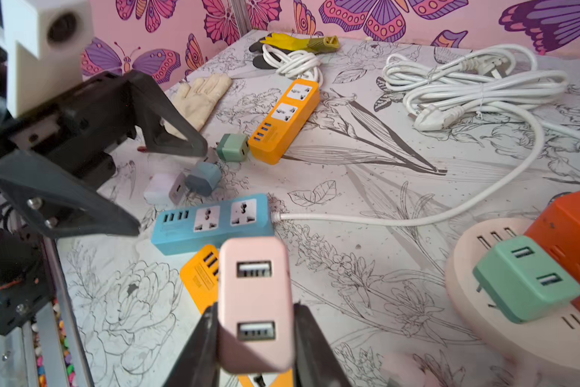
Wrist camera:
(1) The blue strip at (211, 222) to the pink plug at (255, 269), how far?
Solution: 23.9 centimeters
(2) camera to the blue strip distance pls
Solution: 31.9 centimeters
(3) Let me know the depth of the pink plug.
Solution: 8.8 centimeters
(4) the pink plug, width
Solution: 2.5 centimeters
